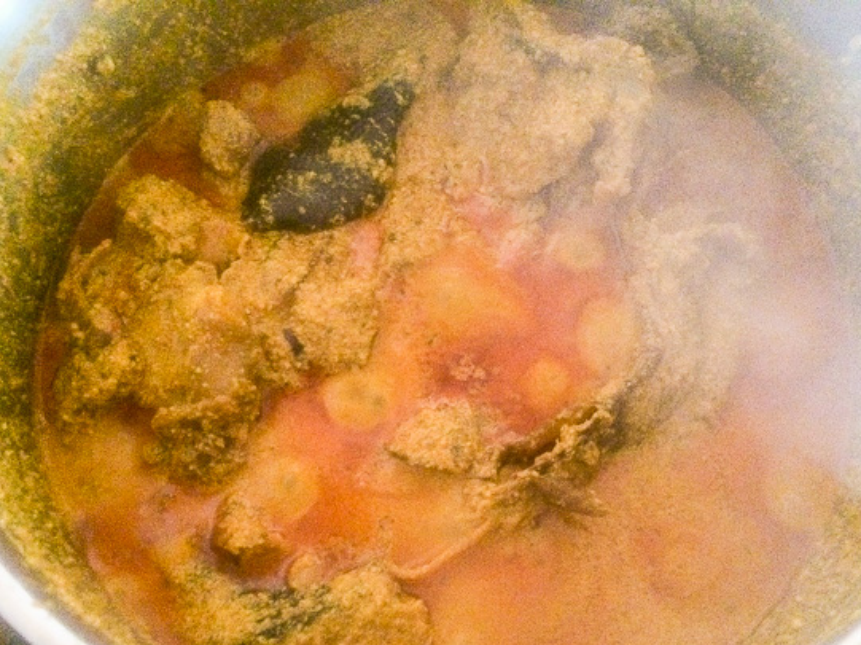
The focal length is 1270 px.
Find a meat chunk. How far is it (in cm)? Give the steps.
Location: (204, 324)
Edges: (67, 355), (373, 292)
Size in the image = sqrt((373 - 67)**2 + (355 - 292)**2) = 312 px
Physical size ~ 7.8 cm
Depth = focal length * physical size / size in the image = 1270 * 7.8 / 312 = 31.8 cm
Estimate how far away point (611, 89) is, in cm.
33.1
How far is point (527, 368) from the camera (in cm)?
32.6
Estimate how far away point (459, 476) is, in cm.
31.4
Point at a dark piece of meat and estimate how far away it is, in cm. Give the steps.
Location: (330, 166)
Edges: (252, 228), (412, 97)
Size in the image = sqrt((412 - 252)**2 + (228 - 97)**2) = 207 px
Physical size ~ 5.4 cm
Depth = focal length * physical size / size in the image = 1270 * 5.4 / 207 = 33.1 cm
